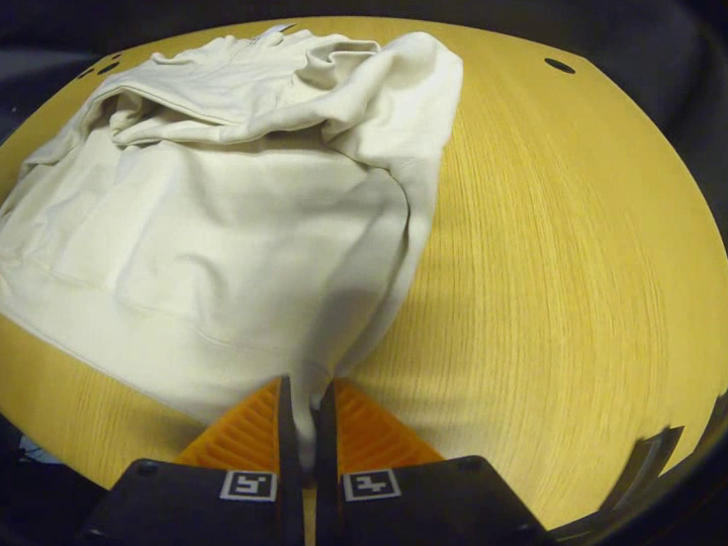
How much distance separates the camera from the table near (x=565, y=280), in cm? Tell me briefly.
=> Roughly 19 centimetres.
Straight-line distance, the table near (x=565, y=280) to the point at (x=481, y=433), in cm? Tell me briefly.
=> Roughly 12 centimetres in a straight line.
Is the point at (x=186, y=434) in front of the point at (x=517, y=166), as seen from the camera?
=> yep
How far is the point at (x=481, y=433) from me, looking through this camera, in cm? Tell me briefly.
=> Maybe 14 centimetres.
Which one is farther, camera-wise: the point at (x=358, y=46) or the point at (x=468, y=320)? Tell me briefly.
=> The point at (x=358, y=46) sits farther back.
What's the depth to the point at (x=552, y=200), in cm? Tell me briefly.
=> About 22 centimetres from the camera.
distance from camera to the point at (x=561, y=306), in cm? Tell me briefly.
=> Approximately 18 centimetres.
